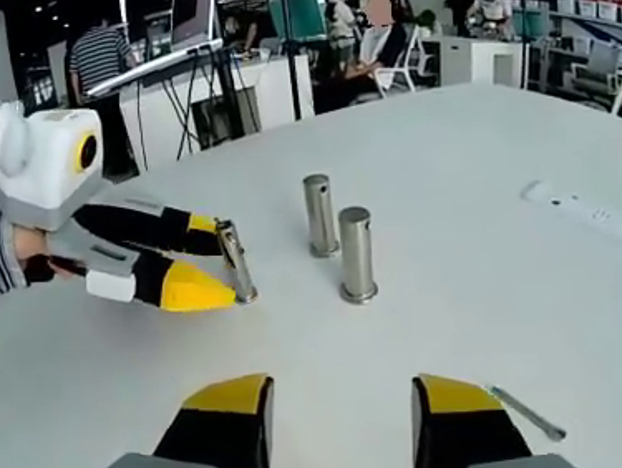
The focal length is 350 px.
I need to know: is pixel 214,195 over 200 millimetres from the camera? Yes.
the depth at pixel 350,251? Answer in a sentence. In camera coordinates, pixel 350,251 has a depth of 220 millimetres.
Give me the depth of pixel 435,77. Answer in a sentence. Measured from the camera, pixel 435,77 is 3226 millimetres away.
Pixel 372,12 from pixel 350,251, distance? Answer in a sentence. The distance separating pixel 372,12 and pixel 350,251 is roughly 2537 millimetres.
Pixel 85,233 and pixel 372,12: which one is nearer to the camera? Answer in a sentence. Weighing pixel 85,233 against pixel 372,12 for camera distance, the nearer is pixel 85,233.
